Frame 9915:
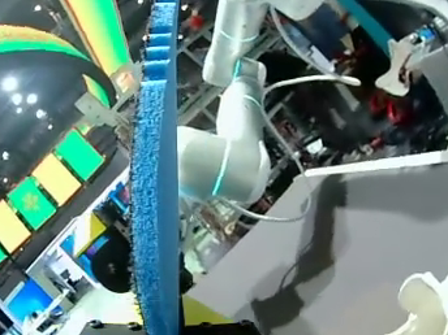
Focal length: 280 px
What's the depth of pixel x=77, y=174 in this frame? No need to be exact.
593 cm
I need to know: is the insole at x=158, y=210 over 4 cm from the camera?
yes
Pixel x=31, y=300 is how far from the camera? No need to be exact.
479 cm
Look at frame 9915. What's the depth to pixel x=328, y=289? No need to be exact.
44 cm
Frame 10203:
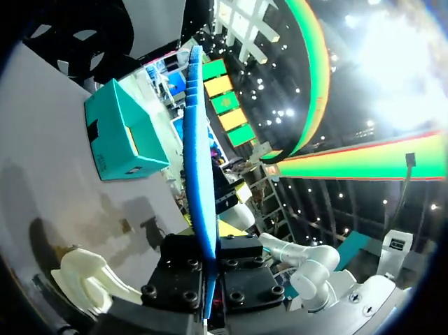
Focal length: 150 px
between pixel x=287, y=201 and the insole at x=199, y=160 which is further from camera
pixel x=287, y=201
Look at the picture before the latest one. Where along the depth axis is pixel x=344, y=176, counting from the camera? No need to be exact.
76 cm
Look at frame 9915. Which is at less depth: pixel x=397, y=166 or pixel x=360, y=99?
pixel x=397, y=166
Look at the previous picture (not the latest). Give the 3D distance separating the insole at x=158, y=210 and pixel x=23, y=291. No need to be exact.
725 cm
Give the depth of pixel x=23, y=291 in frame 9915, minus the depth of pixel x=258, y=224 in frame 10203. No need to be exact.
239 cm
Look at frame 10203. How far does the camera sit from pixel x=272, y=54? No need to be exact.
371 cm
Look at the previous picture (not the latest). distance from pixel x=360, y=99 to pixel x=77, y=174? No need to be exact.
600 cm
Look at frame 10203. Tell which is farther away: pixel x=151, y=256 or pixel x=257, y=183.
pixel x=257, y=183
